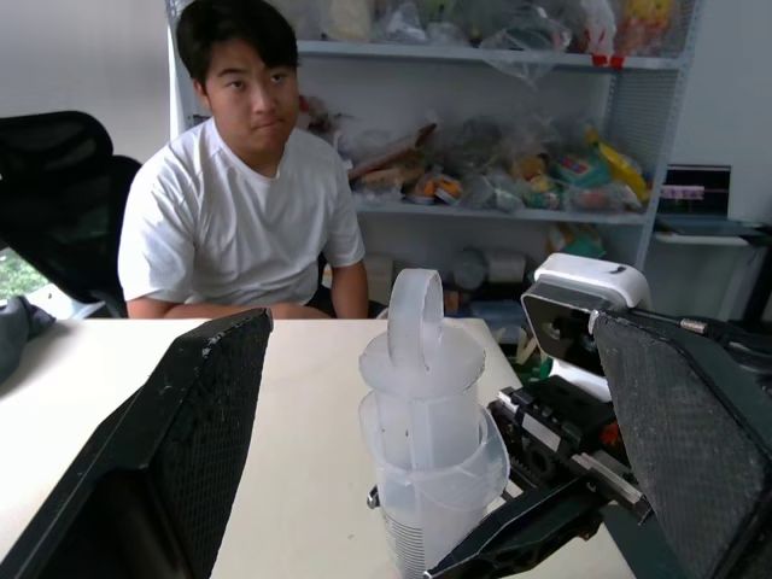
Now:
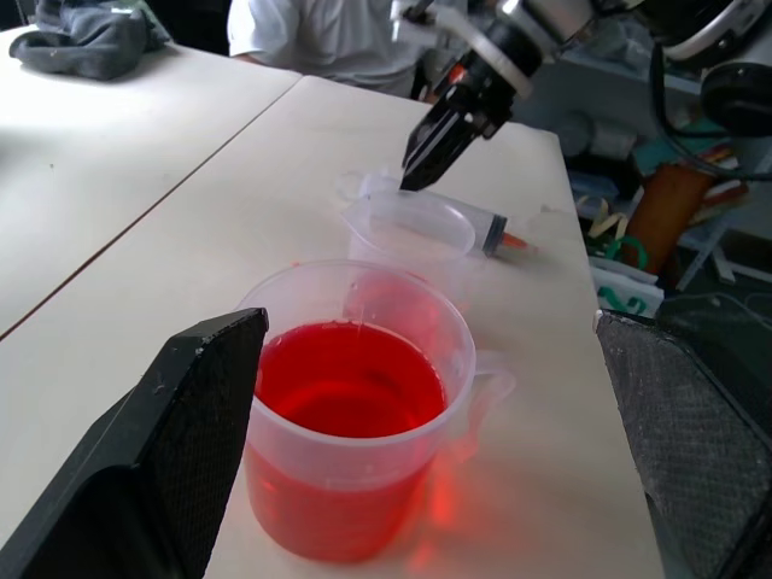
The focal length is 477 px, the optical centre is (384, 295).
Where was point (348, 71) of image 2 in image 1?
[252, 282]
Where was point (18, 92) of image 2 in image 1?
out of view
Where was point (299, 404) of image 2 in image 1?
out of view
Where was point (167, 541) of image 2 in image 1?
on the gripper
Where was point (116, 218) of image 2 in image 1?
out of view
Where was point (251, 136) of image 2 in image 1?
hidden
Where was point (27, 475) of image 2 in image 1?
out of view
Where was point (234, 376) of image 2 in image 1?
on the gripper
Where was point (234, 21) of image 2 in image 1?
[125, 264]
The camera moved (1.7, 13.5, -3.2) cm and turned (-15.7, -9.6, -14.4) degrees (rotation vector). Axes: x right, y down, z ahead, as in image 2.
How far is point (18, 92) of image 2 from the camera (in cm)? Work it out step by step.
In image 1: out of view, so can't triangulate
Depth: about 51.2 cm
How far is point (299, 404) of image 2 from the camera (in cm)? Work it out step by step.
In image 1: out of view, so can't triangulate
Depth: about 23.1 cm
